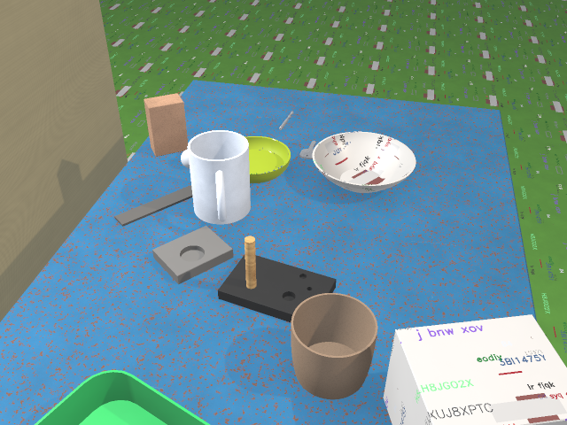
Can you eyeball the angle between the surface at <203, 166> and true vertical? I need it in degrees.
0 degrees.
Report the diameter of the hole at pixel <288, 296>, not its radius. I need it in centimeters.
1.4 cm.
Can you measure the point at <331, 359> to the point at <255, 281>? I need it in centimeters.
16.0 cm.
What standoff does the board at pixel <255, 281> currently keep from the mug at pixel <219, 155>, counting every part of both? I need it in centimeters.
5.1 cm.
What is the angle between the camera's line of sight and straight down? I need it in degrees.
53 degrees.
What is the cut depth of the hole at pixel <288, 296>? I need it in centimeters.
0.7 cm.
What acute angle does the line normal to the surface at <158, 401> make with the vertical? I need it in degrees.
90 degrees.
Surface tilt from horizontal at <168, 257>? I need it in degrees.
1 degree.
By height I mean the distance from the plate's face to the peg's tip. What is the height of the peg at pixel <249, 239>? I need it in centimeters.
6.5 cm.
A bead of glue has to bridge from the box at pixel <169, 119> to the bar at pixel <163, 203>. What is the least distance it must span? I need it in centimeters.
9.7 cm.
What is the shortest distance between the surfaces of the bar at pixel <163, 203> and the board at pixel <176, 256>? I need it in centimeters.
7.7 cm.
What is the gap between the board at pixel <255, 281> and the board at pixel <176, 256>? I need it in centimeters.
1.7 cm.
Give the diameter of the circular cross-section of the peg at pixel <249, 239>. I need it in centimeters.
1.1 cm.
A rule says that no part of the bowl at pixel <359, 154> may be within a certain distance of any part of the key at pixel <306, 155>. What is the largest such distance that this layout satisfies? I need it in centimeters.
3.5 cm.
